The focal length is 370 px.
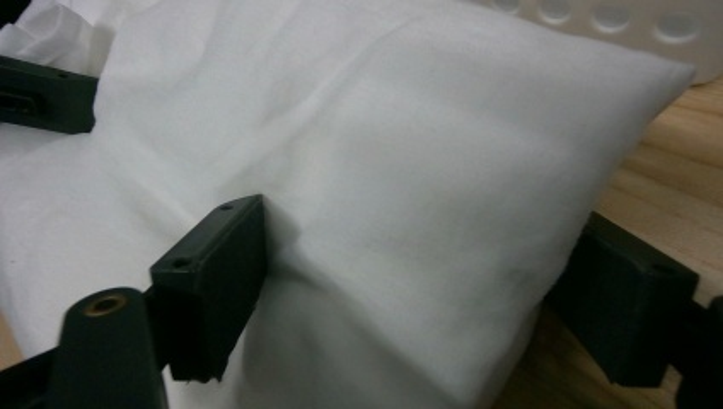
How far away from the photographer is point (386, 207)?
0.086 metres

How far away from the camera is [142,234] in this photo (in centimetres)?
12.7

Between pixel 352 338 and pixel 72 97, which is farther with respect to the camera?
pixel 72 97

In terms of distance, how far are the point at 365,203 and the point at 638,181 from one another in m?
0.076

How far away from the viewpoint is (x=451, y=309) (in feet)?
0.256

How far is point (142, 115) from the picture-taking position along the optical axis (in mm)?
141

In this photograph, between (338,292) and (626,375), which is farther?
(338,292)

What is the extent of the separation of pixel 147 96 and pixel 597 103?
147 millimetres

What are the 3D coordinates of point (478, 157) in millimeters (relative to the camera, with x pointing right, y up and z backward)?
(24, 10, -77)

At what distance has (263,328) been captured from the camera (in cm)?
9.6

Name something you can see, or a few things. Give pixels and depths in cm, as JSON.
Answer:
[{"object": "cloth", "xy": [410, 154], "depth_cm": 8.5}]

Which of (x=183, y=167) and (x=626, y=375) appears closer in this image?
(x=626, y=375)

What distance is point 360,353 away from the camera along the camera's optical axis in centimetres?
8.5

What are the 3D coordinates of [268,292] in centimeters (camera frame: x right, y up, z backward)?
(-2.4, -2.3, -9.8)

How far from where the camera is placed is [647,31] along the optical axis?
9.3 cm

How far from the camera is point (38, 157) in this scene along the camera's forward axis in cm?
15.8

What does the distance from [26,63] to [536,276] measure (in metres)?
0.179
